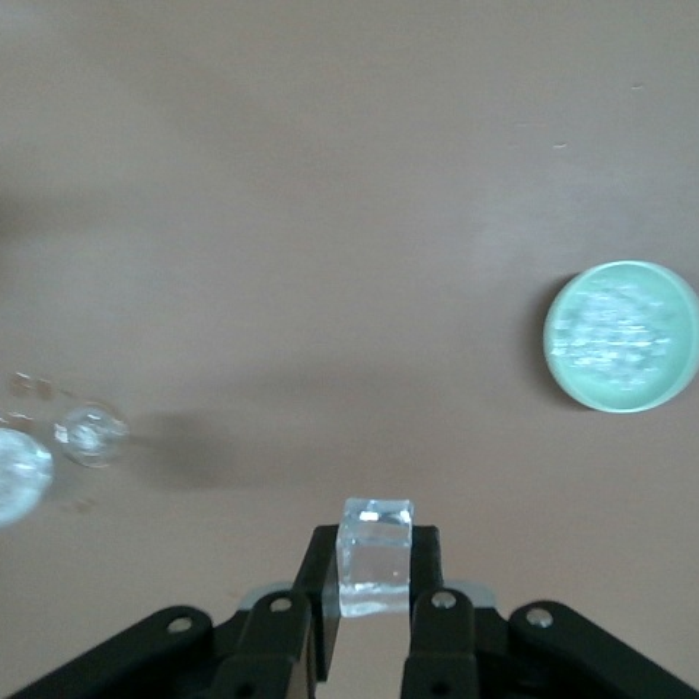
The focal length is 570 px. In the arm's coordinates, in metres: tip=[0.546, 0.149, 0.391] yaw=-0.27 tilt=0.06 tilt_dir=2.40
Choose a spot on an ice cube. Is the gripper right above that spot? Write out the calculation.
Ice cube: pixel (376, 557)
Where the gripper would land: (375, 556)
Offset right in the image ≈ 0.003 m
Offset up in the image ≈ 0.010 m
Image right, in the arm's axes = (cos(yaw), sin(yaw)) = (cos(-0.27), sin(-0.27)) = (0.964, -0.267)
Image up, in the arm's axes = (-sin(yaw), cos(yaw)) = (0.267, 0.964)
Move = offset right * image right + offset up * image up = 0.003 * (0.964, -0.267) + 0.010 * (0.267, 0.964) = (0.006, 0.009) m
Target = tip + move = (0.546, 0.149) + (0.006, 0.009) = (0.552, 0.158) m
Length of the move = sqrt(0.006^2 + 0.009^2) = 0.011 m
Lined up (within 0.02 m)? 0.011 < 0.02, so yes
